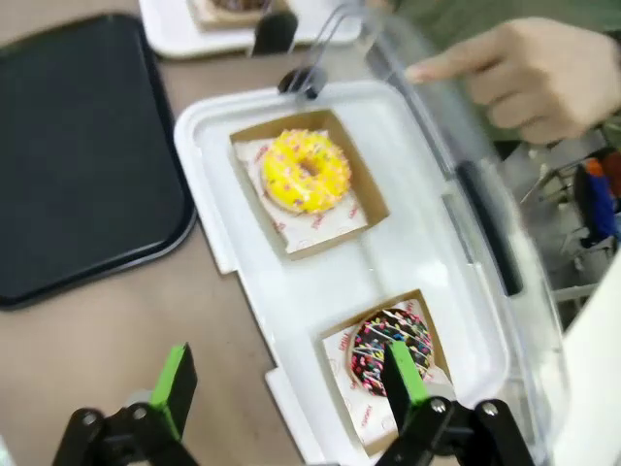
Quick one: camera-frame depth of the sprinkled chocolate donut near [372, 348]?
roughly 291 mm

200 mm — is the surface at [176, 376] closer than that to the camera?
yes

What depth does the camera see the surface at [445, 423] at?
roughly 84 mm

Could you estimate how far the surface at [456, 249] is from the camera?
roughly 356 mm

